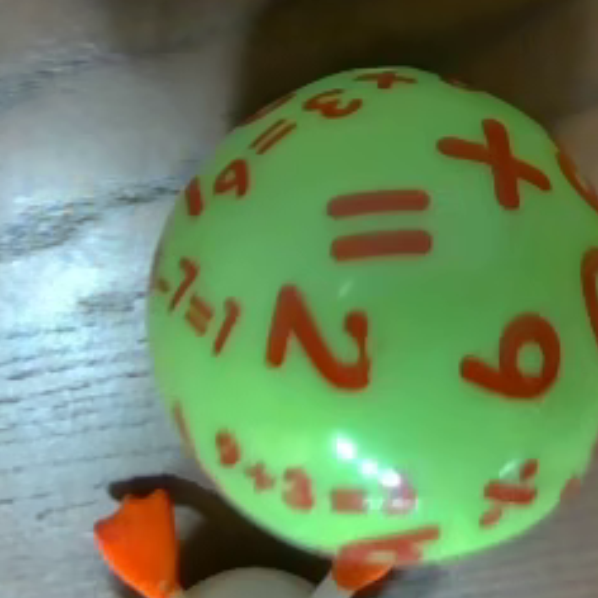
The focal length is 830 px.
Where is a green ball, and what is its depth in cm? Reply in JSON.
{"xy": [391, 328], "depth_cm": 8.5}
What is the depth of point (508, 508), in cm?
9.2
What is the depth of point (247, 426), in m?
0.090
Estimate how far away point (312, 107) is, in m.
0.101
